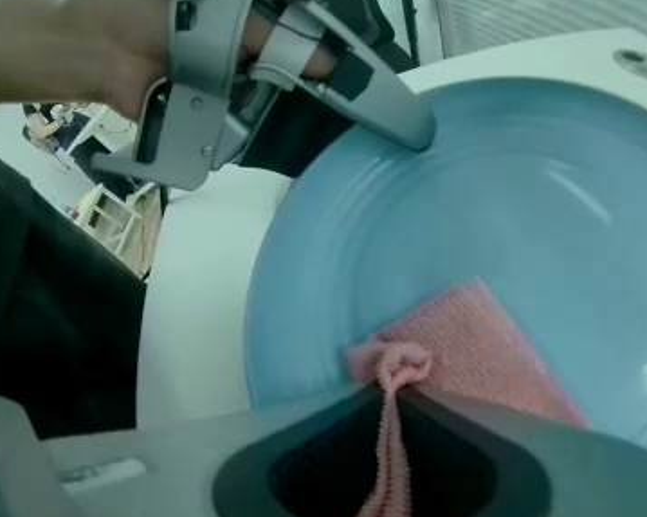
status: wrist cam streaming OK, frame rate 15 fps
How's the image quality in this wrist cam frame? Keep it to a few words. Slightly soft, with a greenish tint.
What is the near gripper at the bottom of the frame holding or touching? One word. Cloth
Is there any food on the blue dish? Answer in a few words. No, no food on it.
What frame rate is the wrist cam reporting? The wrist cam is reporting 15 fps.
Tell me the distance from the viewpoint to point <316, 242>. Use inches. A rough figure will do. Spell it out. six inches
